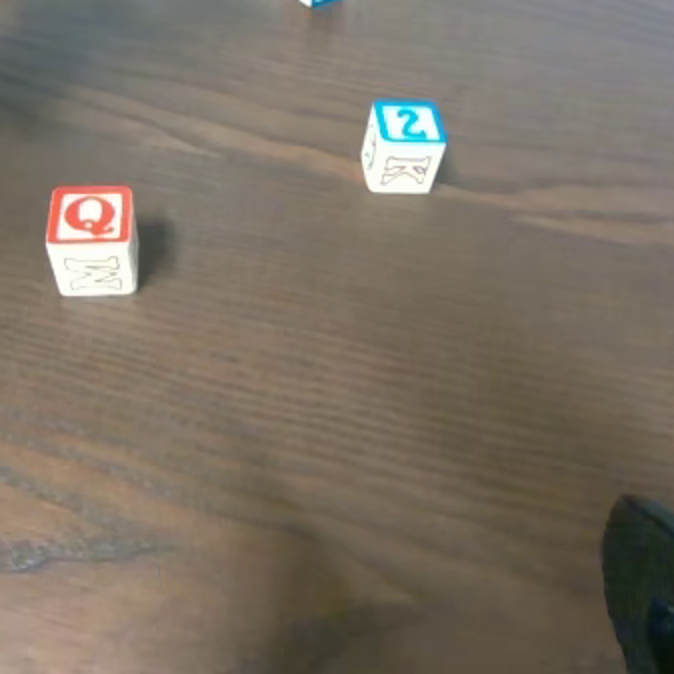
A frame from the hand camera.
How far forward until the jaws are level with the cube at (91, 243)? 15.1 cm
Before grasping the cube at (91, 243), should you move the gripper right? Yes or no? no
